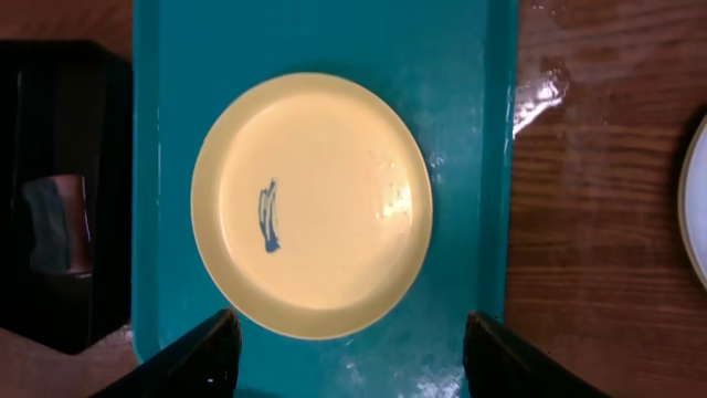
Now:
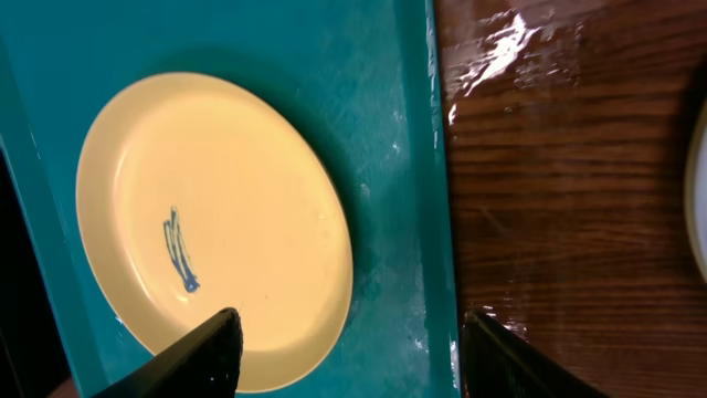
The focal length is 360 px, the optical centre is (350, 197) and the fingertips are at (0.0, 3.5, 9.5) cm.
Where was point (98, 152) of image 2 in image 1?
[223, 132]
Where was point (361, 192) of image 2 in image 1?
[437, 181]
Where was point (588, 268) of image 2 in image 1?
[605, 256]
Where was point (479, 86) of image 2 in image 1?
[538, 117]
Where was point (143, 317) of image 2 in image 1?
[222, 267]
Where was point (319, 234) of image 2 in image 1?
[399, 210]
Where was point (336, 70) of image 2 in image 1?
[432, 91]
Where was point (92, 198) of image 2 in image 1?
[206, 167]
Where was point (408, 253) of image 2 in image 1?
[468, 234]
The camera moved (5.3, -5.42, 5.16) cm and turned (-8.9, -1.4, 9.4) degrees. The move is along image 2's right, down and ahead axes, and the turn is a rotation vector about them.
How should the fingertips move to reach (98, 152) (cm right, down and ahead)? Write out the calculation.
Same point in image 1: (223, 132)
Lens distortion: small
Corrected for the turn = (223, 132) rotated by (8.9, 1.4, -9.4) degrees = (215, 95)
Shift in x = 215 - 98 = 117 px
Pixels from centre = 215 - 350 = -135 px
Depth = (focal length · move right - pixels from centre · move ahead) / shift = (360 · 5.3 - (-135) · 5.16) / 117 = (1908 - (-696.6)) / 117 = 2604.6 / 117 = 22.3 cm
Right of the camera ≈ -15.8 cm
Down from the camera ≈ -2.9 cm
From the fingertips = (right, down, depth) - fingertips = (-15.8, -2.9, 22.3) - (0.0, 3.5, 9.5) = (-15.8, -6.4, 12.8) cm
Would closing now pinch that exact spot? no
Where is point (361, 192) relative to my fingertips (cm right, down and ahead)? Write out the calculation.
Same point in image 1: (437, 181)
Lens distortion: small
Corrected for the turn = (437, 181) rotated by (8.9, 1.4, -9.4) degrees = (440, 109)
Shift in y = 109 - 192 = -83 px
Pixels from centre = 109 - 197 = -88 px
Depth = (focal length · move down - pixels from centre · move ahead) / shift = (360 · (-5.42) - (-88) · 5.16) / (-83) = (-1951.2 - (-454.08)) / (-83) = -1497.12 / (-83) = 18.0 cm
Right of the camera = (x - centre x) · depth / focal length = (361 - 350) · 18.0 / 360 = 0.6 cm
Down from the camera = (y - centre y) · depth / focal length = (192 - 197) · 18.0 / 360 = -0.2 cm
From the fingertips = (right, down, depth) - fingertips = (0.6, -0.2, 18.0) - (0.0, 3.5, 9.5) = (0.6, -3.7, 8.5) cm
Would closing now pinch that exact spot? no
